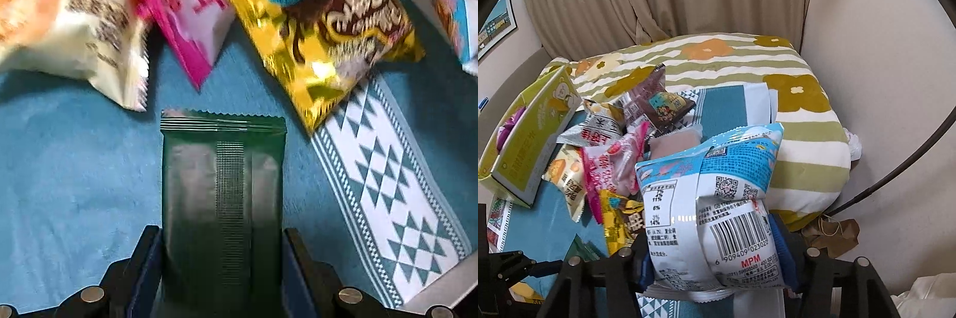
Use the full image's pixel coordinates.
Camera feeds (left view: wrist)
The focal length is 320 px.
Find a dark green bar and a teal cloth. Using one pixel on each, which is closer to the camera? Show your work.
Dark green bar: at (223, 201), depth ≈ 11.0 cm
Teal cloth: at (26, 170), depth ≈ 15.6 cm
Depths: 11.0 < 15.6
Answer: dark green bar
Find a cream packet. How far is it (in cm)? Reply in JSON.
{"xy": [52, 21], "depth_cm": 12.6}
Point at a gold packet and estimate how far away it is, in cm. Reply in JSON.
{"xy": [331, 31], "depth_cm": 14.8}
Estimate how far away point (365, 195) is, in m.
0.164
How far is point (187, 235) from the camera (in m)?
0.109
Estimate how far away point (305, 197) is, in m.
0.163
